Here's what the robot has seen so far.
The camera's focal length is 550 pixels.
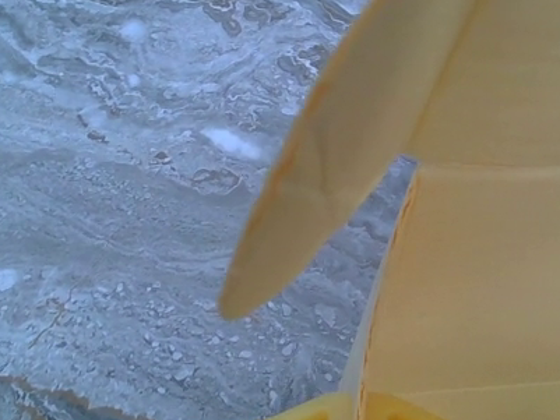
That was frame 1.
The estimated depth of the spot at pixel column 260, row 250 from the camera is 6.8 centimeters.
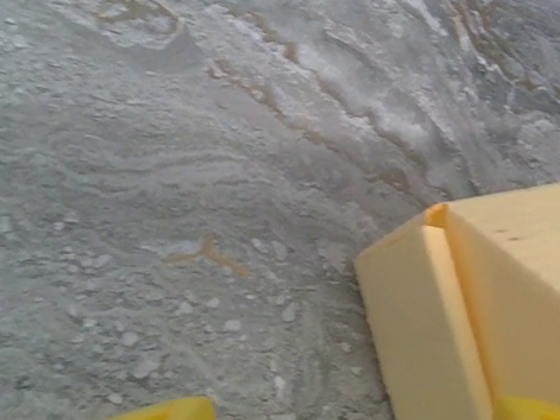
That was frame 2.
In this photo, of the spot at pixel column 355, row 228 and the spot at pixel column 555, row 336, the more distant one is the spot at pixel column 355, row 228.
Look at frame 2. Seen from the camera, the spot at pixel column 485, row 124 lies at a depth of 19.0 centimeters.
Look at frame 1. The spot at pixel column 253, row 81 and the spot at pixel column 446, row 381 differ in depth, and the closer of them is the spot at pixel column 446, row 381.
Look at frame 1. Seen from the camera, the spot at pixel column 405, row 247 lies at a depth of 9.1 centimeters.
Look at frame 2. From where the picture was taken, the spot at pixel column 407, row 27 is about 19.1 centimeters away.
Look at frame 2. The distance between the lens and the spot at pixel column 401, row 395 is 14.0 centimeters.
